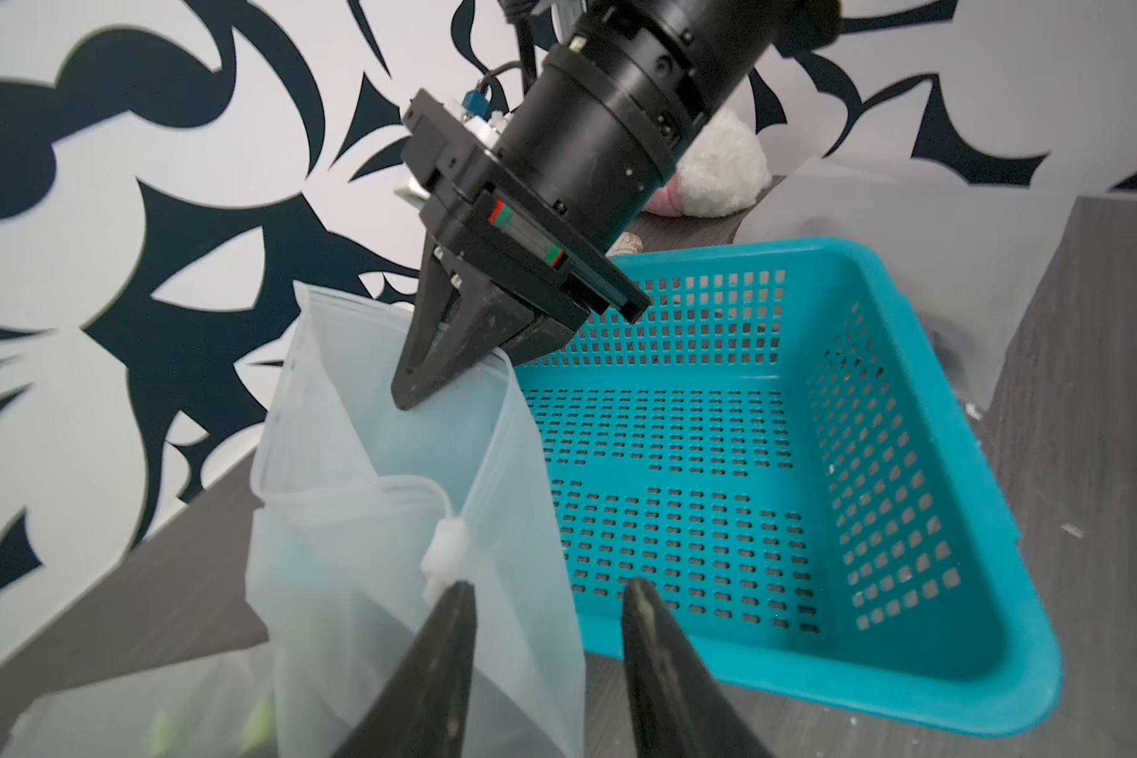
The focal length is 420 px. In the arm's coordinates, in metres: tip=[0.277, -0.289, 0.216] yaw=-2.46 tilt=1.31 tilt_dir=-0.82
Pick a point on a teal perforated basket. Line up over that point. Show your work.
Teal perforated basket: at (768, 469)
Spot straight below the gripper: (642, 752)
Offset right in the image ≈ 0.117 m
Offset up in the image ≈ 0.141 m
Image right, in the arm's axes = (cos(yaw), sin(yaw)) = (cos(-2.46), sin(-2.46)) = (-0.777, -0.630)
Image up, in the arm's axes = (-sin(yaw), cos(yaw)) = (0.630, -0.777)
Move = offset right × image right + offset up × image up = 0.117 × (-0.777, -0.630) + 0.141 × (0.630, -0.777) = (-0.002, -0.183) m
New position = tip + move = (0.277, -0.289) + (-0.002, -0.183) = (0.275, -0.472) m
Distance to move = √((-0.002)² + (-0.183)²) = 0.183 m
Already lined up (within 0.02 m)? 0.183 ≥ 0.02, so no
